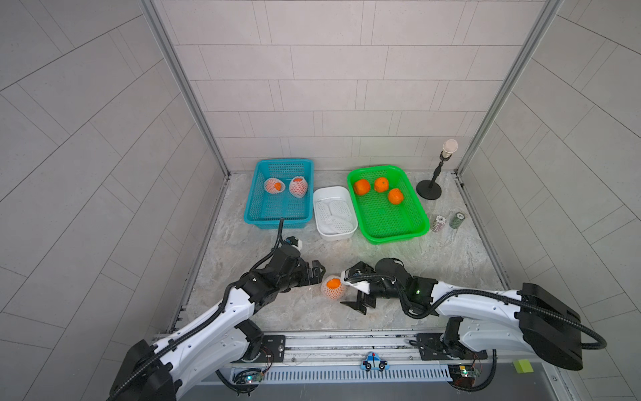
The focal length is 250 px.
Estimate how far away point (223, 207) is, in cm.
108.1
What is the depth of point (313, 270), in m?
0.717
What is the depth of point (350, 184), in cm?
105.5
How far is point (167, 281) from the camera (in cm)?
82.2
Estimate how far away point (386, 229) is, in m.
1.009
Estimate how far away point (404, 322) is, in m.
0.794
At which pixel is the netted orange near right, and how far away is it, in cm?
(362, 186), 108.1 cm
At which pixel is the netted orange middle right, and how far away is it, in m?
(381, 184), 1.096 m
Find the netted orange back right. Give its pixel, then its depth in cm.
(298, 185), 106.5 cm
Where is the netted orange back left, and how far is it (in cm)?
(274, 183), 107.6 cm
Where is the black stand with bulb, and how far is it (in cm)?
(430, 189), 113.4 cm
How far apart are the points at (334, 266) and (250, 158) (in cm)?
66.1
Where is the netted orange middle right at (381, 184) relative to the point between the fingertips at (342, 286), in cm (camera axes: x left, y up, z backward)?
-18.6, 32.8, -33.0
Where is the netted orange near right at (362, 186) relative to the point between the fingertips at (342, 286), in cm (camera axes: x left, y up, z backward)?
-9.8, 31.7, -31.5
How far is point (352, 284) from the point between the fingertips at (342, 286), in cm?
11.1
